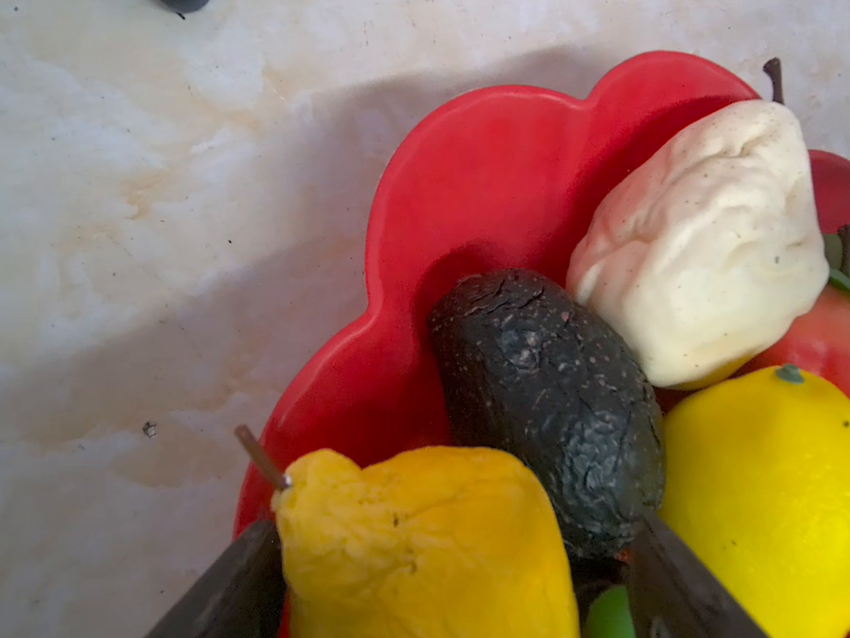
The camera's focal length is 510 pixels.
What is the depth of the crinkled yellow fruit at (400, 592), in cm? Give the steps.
Real span ~ 4.6 cm
Endpoints: (289, 595), (571, 589)
Apparent span = sqrt((571 - 289)**2 + (595 - 589)**2) = 282 px
Depth = focal length * real span / apparent span = 510 * 4.6 / 282 = 8.3 cm
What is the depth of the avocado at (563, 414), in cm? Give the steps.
Real span ~ 7.5 cm
Endpoints: (444, 296), (657, 507)
Apparent span = sqrt((657 - 444)**2 + (507 - 296)**2) = 300 px
Depth = focal length * real span / apparent span = 510 * 7.5 / 300 = 12.8 cm
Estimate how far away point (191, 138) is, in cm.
15.8
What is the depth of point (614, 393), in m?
0.13
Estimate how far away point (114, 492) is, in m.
0.13
